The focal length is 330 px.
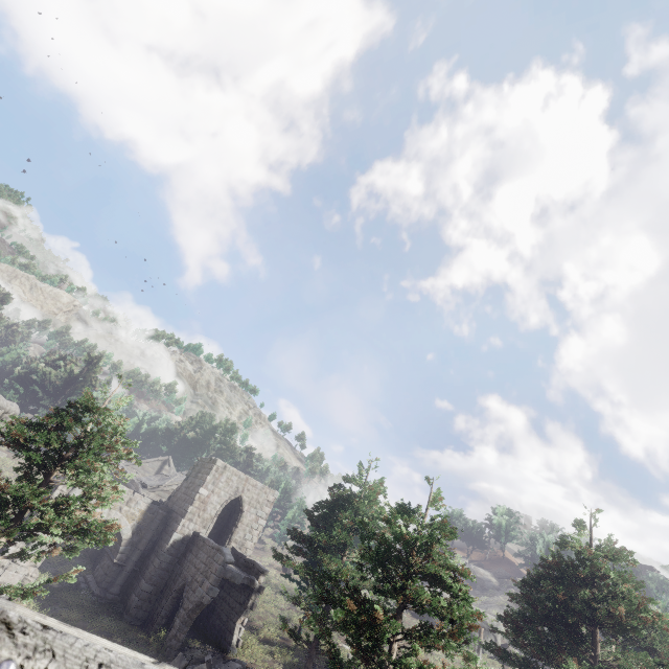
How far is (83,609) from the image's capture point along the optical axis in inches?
753

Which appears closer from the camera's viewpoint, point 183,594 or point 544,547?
point 183,594

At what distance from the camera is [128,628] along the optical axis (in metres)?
18.5

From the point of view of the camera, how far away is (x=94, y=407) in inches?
478

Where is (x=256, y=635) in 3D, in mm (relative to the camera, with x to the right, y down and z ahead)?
(-5111, 19724, 21953)

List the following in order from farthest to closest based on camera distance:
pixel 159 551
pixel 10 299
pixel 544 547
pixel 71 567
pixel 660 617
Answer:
pixel 544 547 → pixel 10 299 → pixel 71 567 → pixel 159 551 → pixel 660 617

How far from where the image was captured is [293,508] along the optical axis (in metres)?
59.9

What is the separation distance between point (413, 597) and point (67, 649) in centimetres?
1089

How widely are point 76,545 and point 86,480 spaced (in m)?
2.47

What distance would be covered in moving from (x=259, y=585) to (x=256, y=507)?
20.1ft

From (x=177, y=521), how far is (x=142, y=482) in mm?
12450

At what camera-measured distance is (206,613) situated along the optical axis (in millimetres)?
21469

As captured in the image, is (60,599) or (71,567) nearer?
(60,599)

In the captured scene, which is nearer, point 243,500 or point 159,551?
point 159,551

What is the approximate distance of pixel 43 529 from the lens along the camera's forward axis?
447 inches

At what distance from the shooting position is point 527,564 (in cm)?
6675

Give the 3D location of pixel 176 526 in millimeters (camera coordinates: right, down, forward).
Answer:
(-10578, 12813, 22344)

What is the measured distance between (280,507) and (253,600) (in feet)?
173

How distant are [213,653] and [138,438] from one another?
52163mm

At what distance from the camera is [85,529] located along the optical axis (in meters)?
10.9

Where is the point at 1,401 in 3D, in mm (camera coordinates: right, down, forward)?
(-11827, 2395, 11883)

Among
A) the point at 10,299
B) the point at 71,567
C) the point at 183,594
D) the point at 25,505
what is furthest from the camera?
the point at 10,299

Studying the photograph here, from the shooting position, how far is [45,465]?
11906mm
